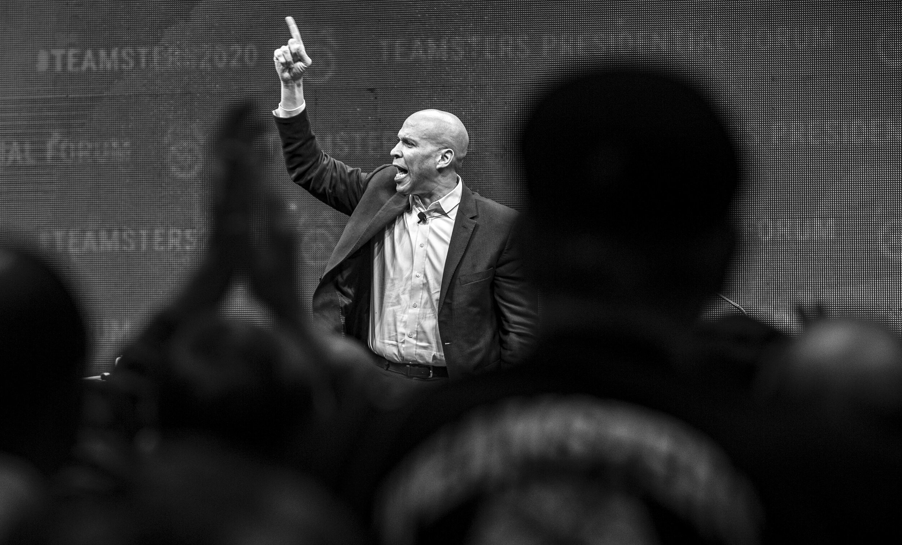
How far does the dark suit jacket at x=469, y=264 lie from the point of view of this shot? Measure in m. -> 4.78 metres.
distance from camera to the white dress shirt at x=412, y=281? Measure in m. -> 4.83 metres.
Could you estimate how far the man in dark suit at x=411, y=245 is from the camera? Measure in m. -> 4.85 metres.
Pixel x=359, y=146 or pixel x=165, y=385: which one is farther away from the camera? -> Pixel x=359, y=146.
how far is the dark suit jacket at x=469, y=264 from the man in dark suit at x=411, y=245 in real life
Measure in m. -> 0.19 metres.
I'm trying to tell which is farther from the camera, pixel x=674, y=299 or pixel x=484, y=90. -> Pixel x=484, y=90.
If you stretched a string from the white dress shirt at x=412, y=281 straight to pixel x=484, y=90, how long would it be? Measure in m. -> 1.40 metres.
